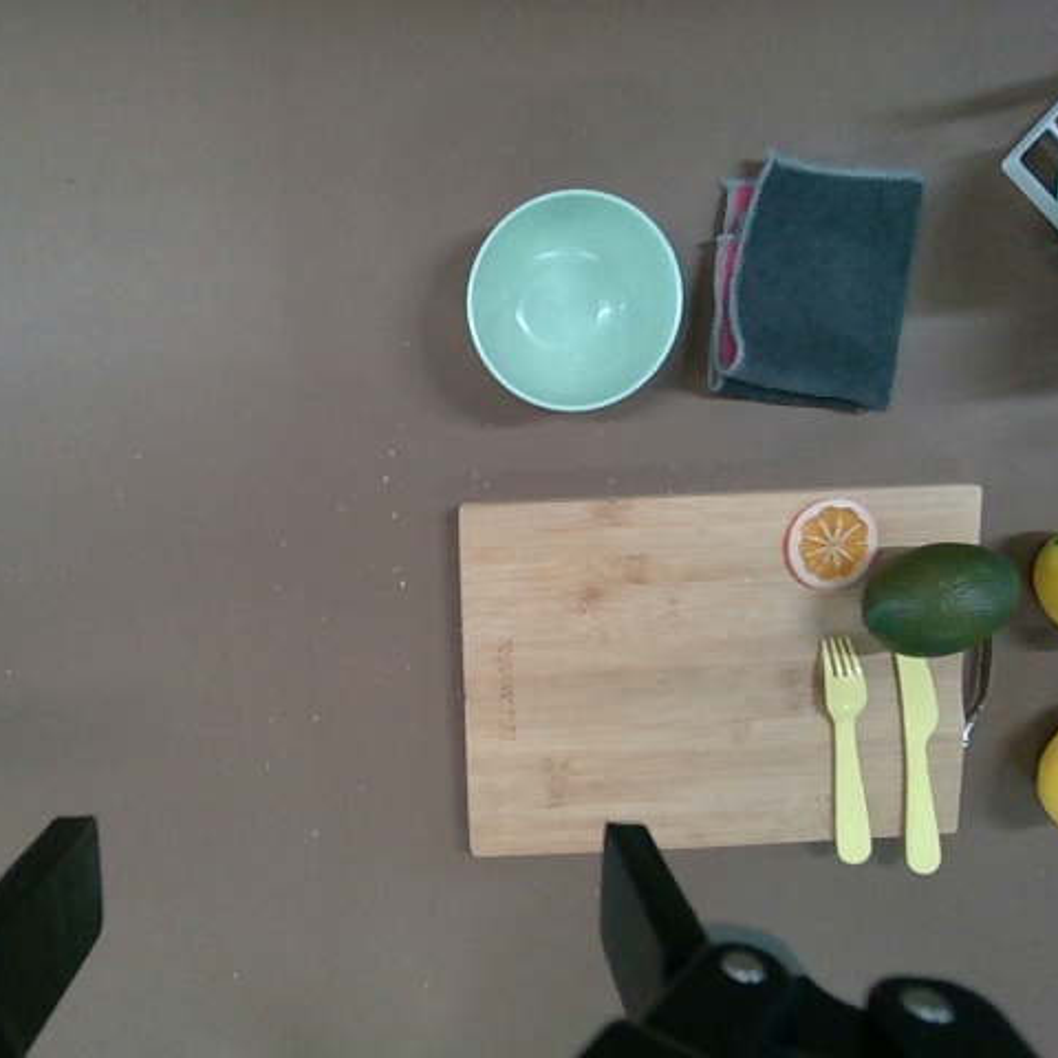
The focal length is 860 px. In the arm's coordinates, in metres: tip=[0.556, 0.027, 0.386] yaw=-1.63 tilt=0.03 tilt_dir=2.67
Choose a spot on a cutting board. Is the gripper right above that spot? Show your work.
Cutting board: pixel (642, 633)
Spot straight below the gripper: (399, 541)
Error right in the picture ≈ 0.155 m
Error up in the picture ≈ -0.059 m
Picture right, in the arm's axes = (cos(yaw), sin(yaw)) = (cos(-1.63), sin(-1.63)) = (-0.059, -0.998)
Picture up, in the arm's axes = (-sin(yaw), cos(yaw)) = (0.998, -0.059)
Move = error right · picture right + error up · picture up = 0.155 · (-0.059, -0.998) + (-0.059) · (0.998, -0.059) = (-0.068, -0.151) m
New position = tip + move = (0.556, 0.027) + (-0.068, -0.151) = (0.488, -0.124) m
Length of the move = √((-0.068)² + (-0.151)²) = 0.166 m
Lined up (within 0.02 m)? 0.166 ≥ 0.02, so no
